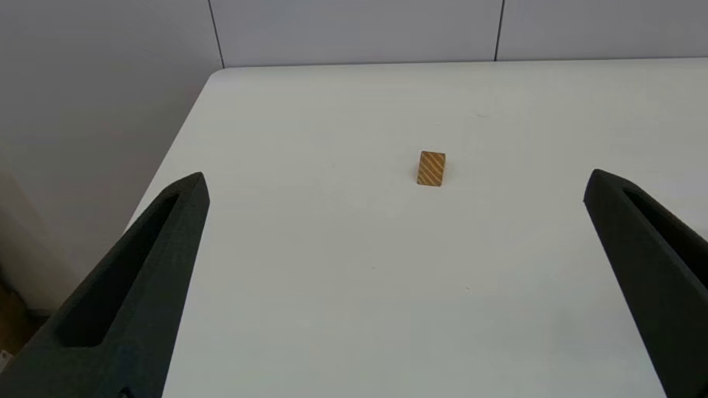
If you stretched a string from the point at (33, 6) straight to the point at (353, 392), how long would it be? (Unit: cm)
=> roughly 70.4 cm
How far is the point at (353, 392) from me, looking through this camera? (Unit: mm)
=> roughly 343 mm
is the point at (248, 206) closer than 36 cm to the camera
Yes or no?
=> no
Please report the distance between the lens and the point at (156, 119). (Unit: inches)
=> roughly 32.5 in
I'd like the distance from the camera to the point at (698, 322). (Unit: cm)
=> roughly 8.0 cm
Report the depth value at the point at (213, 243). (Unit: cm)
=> roughly 46.0 cm
